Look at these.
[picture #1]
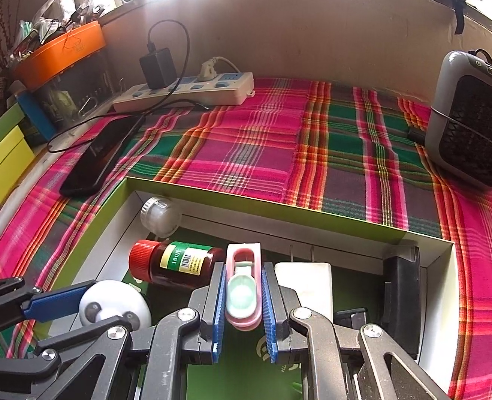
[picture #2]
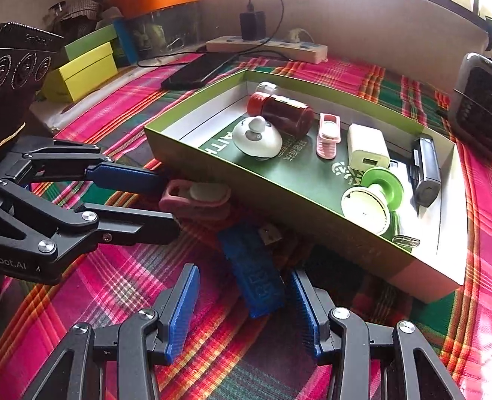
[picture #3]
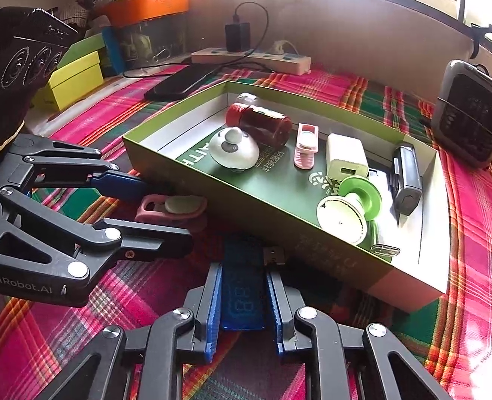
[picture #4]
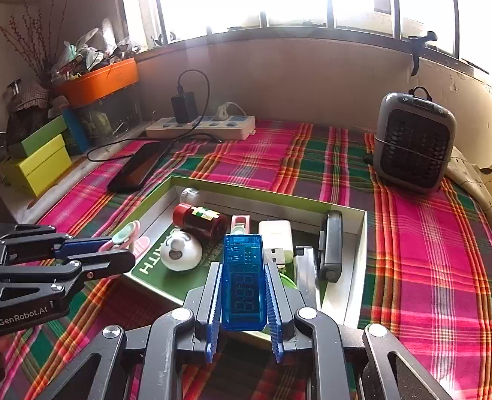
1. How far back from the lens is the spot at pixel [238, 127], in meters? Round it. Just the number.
0.43
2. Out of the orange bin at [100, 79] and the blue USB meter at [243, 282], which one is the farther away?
orange bin
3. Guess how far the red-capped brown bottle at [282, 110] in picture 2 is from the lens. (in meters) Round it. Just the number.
0.18
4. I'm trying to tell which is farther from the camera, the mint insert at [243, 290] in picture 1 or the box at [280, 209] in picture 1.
box
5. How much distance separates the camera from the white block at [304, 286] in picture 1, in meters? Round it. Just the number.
0.11
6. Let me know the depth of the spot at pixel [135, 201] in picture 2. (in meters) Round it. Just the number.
0.17
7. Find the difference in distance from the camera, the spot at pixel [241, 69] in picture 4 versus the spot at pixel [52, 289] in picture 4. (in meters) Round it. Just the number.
0.38
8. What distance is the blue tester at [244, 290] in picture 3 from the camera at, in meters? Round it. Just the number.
0.11
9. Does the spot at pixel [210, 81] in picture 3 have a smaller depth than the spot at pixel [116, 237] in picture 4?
No
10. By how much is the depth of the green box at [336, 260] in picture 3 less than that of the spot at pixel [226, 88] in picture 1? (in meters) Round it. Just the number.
0.18
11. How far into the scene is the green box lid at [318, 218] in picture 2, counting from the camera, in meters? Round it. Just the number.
0.12
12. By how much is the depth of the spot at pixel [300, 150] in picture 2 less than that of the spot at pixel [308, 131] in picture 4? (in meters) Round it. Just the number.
0.26
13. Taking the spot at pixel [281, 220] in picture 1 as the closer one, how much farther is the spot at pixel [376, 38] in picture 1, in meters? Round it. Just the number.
0.11
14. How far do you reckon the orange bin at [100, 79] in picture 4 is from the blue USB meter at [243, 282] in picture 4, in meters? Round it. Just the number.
0.59
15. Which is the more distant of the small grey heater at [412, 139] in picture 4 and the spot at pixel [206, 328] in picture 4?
small grey heater at [412, 139] in picture 4
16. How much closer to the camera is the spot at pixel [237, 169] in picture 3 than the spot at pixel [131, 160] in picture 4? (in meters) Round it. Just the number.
0.23
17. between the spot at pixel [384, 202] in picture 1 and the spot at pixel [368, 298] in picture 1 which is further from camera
spot at pixel [384, 202] in picture 1
